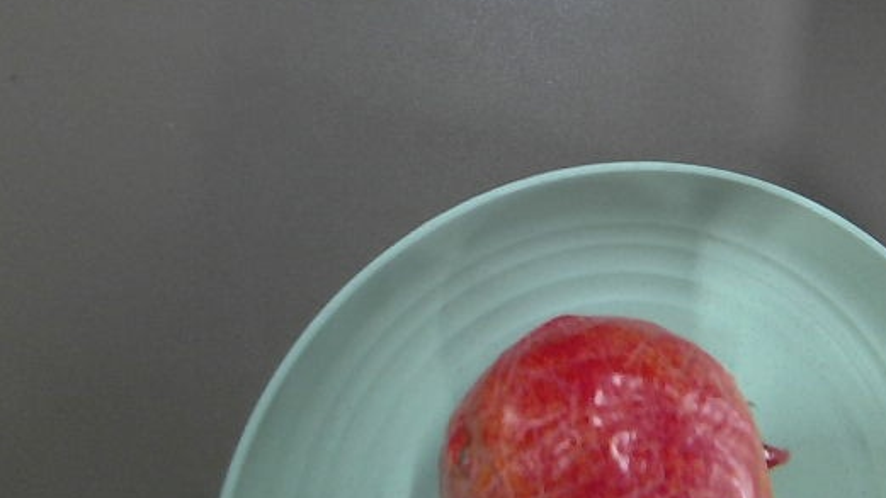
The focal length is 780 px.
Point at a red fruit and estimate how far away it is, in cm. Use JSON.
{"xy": [638, 493], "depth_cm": 16.7}
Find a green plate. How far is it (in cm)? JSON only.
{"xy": [861, 378], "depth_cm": 24.3}
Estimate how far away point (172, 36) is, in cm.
23.1
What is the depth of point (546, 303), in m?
0.234
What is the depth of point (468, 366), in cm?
22.7
